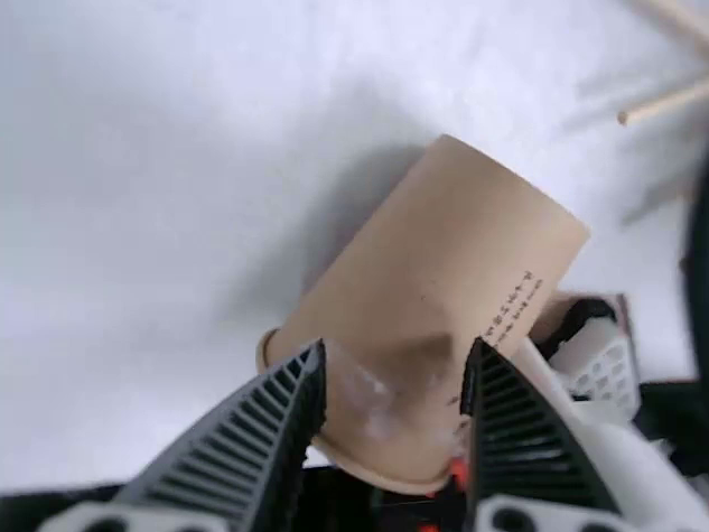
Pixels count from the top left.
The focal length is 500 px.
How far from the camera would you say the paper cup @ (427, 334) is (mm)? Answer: About 131 mm.
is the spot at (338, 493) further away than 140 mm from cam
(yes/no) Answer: Yes
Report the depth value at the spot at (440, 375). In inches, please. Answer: 5.2 in from the camera.
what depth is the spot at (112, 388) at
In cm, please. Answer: It's about 19.6 cm away.
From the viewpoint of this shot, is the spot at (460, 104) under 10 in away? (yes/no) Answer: Yes
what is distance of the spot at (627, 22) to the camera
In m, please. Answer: 0.159 m, roughly.
